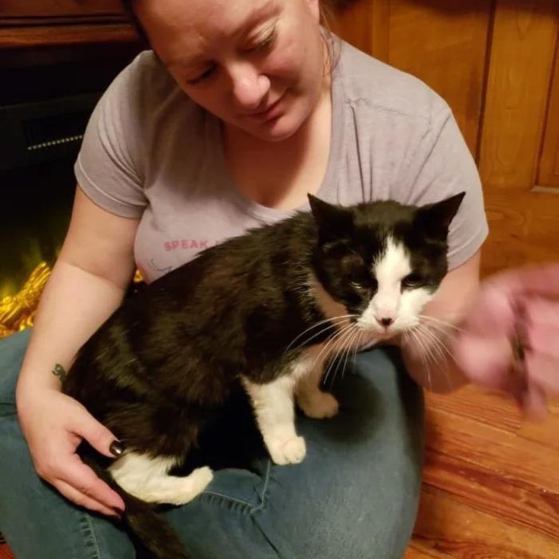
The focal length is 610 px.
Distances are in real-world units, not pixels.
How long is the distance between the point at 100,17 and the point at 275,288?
1100 millimetres

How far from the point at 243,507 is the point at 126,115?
0.71 meters

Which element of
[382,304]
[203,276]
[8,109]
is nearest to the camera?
[382,304]

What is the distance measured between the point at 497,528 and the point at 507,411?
15.5 inches

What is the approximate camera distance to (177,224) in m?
1.09

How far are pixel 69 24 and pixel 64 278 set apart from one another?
801mm

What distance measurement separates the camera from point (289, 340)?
3.20 feet

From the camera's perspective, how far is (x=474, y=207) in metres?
1.00

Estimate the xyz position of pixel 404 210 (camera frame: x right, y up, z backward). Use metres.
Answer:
(0.18, 0.10, -0.89)

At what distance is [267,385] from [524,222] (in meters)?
1.20

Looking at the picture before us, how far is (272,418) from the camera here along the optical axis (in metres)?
1.02

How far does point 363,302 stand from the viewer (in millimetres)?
861

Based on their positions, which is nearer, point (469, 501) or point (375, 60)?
point (375, 60)

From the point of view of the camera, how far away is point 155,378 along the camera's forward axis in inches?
40.1

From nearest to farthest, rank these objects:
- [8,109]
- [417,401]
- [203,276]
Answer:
[203,276] → [417,401] → [8,109]

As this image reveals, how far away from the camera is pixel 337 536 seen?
952 mm

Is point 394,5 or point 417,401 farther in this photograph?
point 394,5

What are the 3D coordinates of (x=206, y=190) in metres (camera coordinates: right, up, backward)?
(-0.13, 0.16, -1.07)

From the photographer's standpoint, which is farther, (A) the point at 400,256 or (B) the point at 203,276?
(B) the point at 203,276

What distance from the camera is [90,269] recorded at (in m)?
1.19

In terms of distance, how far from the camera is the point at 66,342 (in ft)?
3.70

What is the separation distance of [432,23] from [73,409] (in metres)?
1.42

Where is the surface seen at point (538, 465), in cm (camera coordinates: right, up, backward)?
(62, -45, -146)
